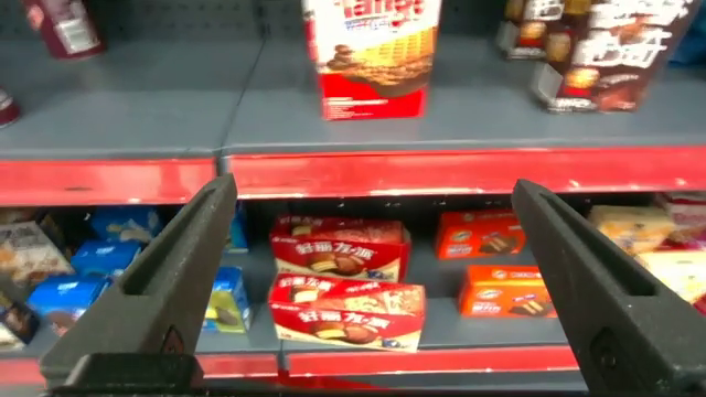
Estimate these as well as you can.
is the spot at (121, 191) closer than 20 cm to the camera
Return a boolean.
False

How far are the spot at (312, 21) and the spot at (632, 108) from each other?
Around 31.9 cm.

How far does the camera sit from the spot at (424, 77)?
Around 34.0 cm.

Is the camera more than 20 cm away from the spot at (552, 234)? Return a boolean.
False

